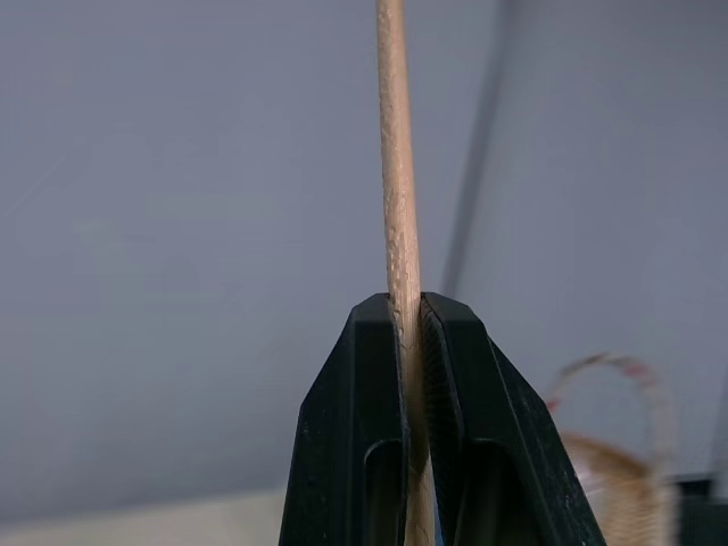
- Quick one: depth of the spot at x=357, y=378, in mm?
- 65 millimetres
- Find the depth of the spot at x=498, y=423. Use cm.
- 6.2 centimetres
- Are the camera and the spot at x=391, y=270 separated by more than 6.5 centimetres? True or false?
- true
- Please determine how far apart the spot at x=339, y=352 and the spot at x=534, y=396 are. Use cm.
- 3.1 centimetres
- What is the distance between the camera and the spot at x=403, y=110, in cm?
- 10.3 centimetres
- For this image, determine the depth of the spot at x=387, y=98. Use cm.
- 10.4 centimetres
